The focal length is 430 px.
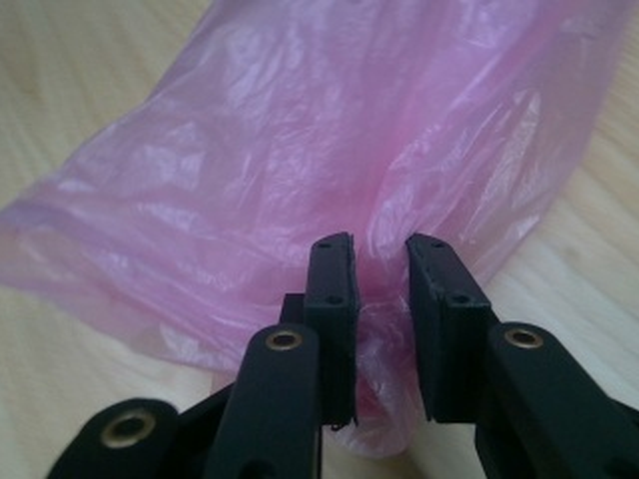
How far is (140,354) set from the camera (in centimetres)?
10.2

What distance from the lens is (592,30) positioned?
0.463 feet

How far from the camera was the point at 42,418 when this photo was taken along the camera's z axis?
0.355 feet

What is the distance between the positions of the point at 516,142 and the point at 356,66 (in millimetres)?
57

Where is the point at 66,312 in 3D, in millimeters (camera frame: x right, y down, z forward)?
(-60, 17, 105)

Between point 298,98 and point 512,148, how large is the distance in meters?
0.065

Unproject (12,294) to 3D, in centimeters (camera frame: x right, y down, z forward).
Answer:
(-7.9, 1.4, 11.6)

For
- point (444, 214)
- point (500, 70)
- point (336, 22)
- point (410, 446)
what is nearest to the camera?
point (410, 446)

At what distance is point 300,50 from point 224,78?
2.7 centimetres

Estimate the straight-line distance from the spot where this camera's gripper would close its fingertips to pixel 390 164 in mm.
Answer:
30

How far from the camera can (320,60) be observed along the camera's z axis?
0.144 meters

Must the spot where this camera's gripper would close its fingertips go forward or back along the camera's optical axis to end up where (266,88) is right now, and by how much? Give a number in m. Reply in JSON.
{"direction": "forward", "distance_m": 0.028}

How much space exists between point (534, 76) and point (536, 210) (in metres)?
0.050

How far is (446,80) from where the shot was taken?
13.2 centimetres

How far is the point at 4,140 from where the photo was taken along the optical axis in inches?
5.95

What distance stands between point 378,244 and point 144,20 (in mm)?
140

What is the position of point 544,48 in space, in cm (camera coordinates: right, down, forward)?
(7.3, -6.2, 13.6)

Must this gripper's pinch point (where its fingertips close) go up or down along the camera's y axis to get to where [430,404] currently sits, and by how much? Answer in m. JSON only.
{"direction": "down", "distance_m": 0.021}

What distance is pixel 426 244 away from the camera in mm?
92

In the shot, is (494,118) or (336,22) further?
(336,22)

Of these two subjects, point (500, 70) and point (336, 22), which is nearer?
point (500, 70)

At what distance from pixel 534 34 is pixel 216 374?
141 mm

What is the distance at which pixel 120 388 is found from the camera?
0.109 metres

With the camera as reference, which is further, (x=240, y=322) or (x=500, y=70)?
(x=500, y=70)

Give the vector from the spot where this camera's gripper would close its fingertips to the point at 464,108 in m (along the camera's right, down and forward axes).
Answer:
(0.027, -0.047, 0.012)

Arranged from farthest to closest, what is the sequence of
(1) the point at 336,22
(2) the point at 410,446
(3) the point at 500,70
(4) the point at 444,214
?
(1) the point at 336,22, (3) the point at 500,70, (4) the point at 444,214, (2) the point at 410,446

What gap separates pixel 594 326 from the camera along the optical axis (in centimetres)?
10.3
